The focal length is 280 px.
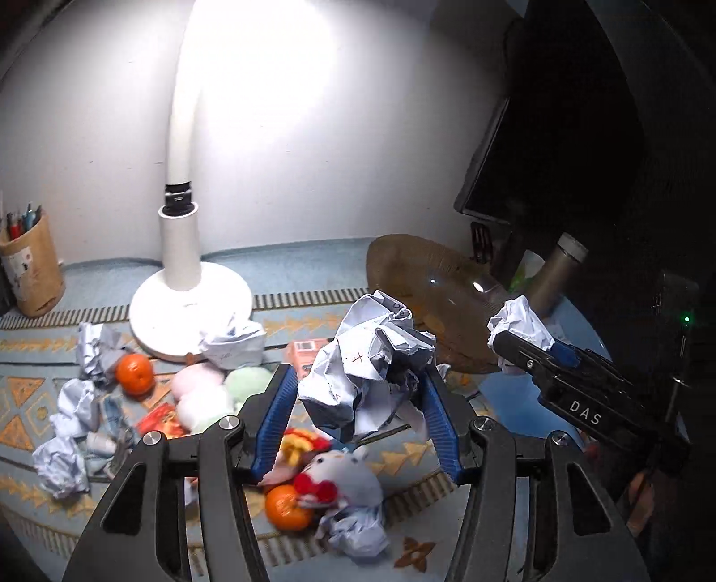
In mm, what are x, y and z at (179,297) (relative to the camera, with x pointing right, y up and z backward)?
(-211, 2, -282)

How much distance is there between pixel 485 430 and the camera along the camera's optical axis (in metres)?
0.071

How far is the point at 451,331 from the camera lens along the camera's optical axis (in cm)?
39.9

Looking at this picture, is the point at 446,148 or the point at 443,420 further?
the point at 446,148

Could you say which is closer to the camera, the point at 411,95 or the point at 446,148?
the point at 411,95

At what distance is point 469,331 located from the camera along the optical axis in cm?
40.0

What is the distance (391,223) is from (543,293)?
34.6 cm

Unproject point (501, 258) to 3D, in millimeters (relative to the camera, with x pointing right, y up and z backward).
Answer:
(265, 72, -446)

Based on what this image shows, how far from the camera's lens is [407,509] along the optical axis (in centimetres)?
19.4

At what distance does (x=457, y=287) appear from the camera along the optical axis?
466mm

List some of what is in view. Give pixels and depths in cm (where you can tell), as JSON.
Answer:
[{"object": "plush toy", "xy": [345, 474], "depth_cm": 16.2}, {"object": "paper scraps", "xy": [62, 466]}, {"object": "mandarin", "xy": [287, 508], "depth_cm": 15.1}, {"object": "crumpled paper ball", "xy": [370, 372], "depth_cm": 9.9}]

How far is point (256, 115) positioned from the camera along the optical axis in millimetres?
262

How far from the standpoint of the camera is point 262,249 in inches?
15.59

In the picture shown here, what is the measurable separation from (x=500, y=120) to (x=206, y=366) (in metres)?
0.444

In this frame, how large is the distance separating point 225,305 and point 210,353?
3.90 inches

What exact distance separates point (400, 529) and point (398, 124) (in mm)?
484

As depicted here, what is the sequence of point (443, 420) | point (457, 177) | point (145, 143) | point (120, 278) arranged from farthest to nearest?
point (457, 177) → point (120, 278) → point (145, 143) → point (443, 420)

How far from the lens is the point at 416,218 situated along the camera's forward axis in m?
0.479
